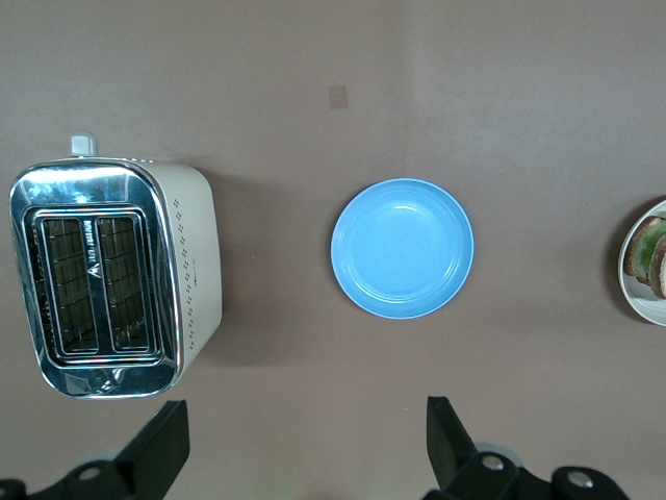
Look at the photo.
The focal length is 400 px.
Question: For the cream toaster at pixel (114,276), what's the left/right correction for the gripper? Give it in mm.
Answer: left by 215mm

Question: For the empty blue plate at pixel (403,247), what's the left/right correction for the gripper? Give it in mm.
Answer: right by 105mm

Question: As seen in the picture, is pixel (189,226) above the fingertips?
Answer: yes

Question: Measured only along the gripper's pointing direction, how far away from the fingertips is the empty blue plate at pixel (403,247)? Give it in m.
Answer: 0.417m

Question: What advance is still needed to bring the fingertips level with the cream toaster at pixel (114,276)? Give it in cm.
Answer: 24.6cm

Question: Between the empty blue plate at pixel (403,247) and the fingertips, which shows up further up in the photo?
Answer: the empty blue plate at pixel (403,247)

